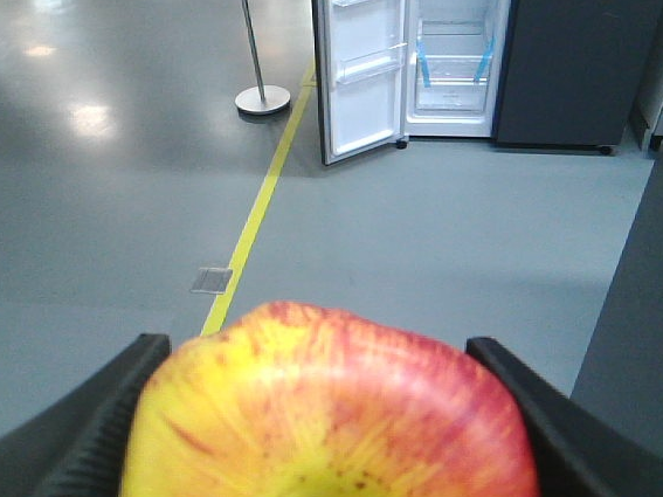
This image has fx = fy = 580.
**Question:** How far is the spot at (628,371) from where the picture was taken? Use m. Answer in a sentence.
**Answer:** The spot at (628,371) lies at roughly 1.00 m from the camera.

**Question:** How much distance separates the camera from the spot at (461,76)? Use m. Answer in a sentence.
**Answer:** Looking through the camera, the spot at (461,76) is about 2.31 m away.

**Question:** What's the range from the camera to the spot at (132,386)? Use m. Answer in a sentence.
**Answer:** The distance from the camera to the spot at (132,386) is 0.09 m.

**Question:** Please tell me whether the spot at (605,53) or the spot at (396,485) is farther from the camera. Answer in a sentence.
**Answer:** Comparing the spot at (605,53) with the spot at (396,485), the object at greater depth is the spot at (605,53).

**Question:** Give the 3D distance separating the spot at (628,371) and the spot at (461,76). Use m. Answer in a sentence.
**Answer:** As the crow flies, the spot at (628,371) to the spot at (461,76) is 1.58 m.

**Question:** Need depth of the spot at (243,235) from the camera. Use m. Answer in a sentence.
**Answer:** Seen from the camera, the spot at (243,235) lies at a depth of 2.03 m.

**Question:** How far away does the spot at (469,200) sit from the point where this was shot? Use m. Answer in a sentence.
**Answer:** Along the camera's viewing axis, the spot at (469,200) is 2.12 m out.

